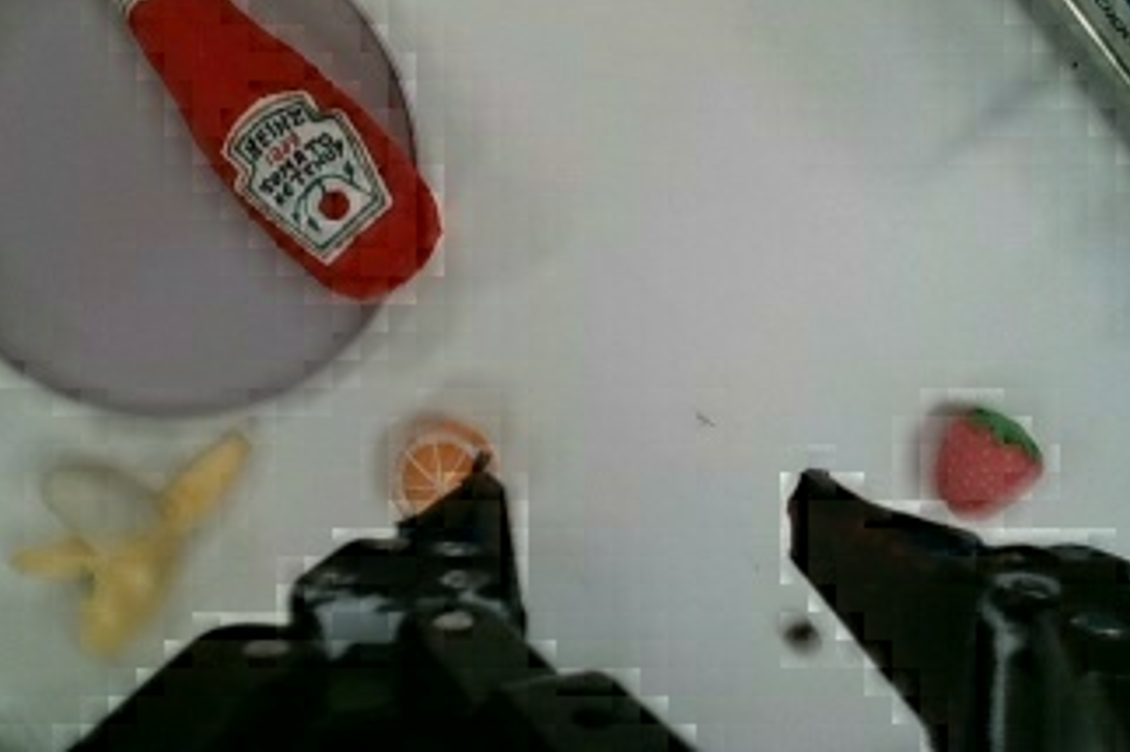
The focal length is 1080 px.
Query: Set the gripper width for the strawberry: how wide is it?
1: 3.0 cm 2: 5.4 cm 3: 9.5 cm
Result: 2: 5.4 cm
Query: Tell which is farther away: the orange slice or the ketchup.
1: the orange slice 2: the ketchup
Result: 1: the orange slice
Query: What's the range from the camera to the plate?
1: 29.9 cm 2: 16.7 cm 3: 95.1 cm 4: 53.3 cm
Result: 4: 53.3 cm
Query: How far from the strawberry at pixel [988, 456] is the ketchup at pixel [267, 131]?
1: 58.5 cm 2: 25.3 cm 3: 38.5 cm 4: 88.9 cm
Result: 3: 38.5 cm
